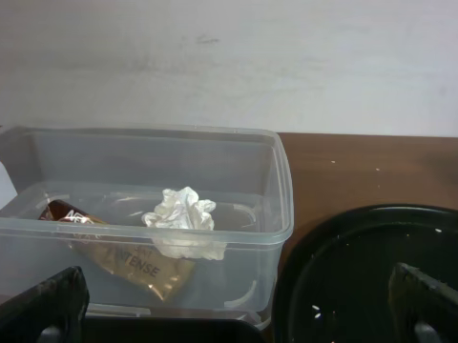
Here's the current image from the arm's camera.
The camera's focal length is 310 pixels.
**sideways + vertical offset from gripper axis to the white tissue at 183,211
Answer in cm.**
left: 5.8; down: 10.3

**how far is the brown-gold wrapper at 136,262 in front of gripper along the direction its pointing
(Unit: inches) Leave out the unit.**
4.6

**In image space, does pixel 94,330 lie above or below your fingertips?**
below

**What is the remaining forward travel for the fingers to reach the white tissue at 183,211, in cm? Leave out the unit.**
19.7

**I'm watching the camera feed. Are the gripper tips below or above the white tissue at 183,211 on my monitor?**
below

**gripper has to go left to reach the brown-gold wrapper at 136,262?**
yes

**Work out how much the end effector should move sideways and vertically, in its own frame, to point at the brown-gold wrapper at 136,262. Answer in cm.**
left: 8.1; down: 9.9

